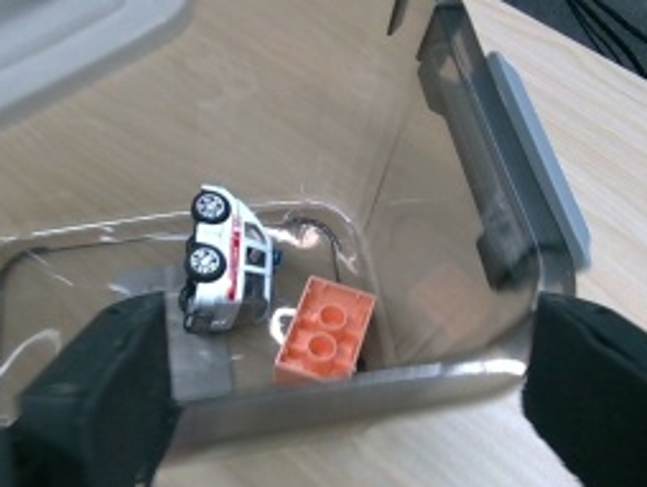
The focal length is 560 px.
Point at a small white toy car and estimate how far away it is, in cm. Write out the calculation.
Location: (225, 294)
Edges: (223, 329), (231, 197)
Size in pixels = sqrt((231 - 223)^2 + (329 - 197)^2) = 132 px
Real size ≈ 5.9 cm
Depth = focal length * real size / size in pixels = 560 * 5.9 / 132 = 25.0 cm
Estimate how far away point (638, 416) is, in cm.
6.9
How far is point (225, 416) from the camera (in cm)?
12.0
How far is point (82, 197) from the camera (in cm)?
29.7
